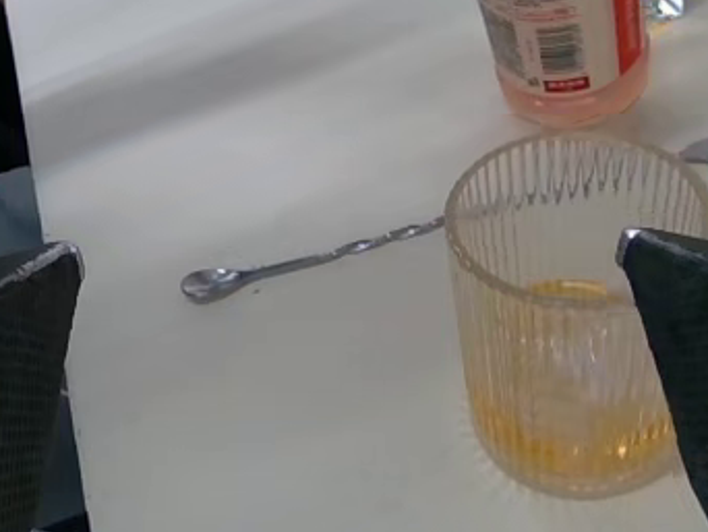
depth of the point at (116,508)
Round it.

Estimated at 28 cm.

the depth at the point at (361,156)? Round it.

Estimated at 39 cm.

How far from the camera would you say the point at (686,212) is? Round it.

It's roughly 22 cm from the lens.

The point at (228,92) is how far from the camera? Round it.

Maybe 45 cm.

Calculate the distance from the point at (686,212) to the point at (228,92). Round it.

Somewhere around 29 cm.

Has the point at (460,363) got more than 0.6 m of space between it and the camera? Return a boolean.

false

